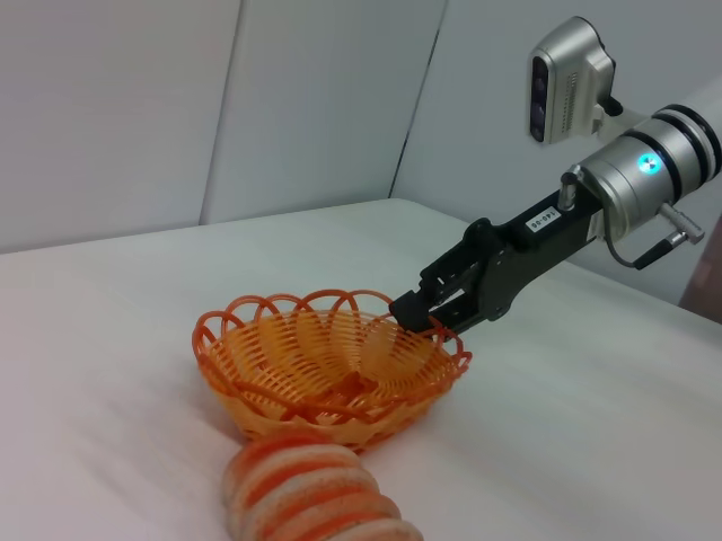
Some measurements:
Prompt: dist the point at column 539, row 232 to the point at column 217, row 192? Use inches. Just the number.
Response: 13.2

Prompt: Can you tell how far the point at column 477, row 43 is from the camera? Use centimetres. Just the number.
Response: 86.1

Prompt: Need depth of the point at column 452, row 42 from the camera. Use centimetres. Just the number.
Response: 87.6

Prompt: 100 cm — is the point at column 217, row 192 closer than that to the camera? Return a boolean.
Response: True

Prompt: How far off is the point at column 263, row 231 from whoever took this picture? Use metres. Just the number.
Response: 0.654

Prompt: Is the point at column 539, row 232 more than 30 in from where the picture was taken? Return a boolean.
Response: False

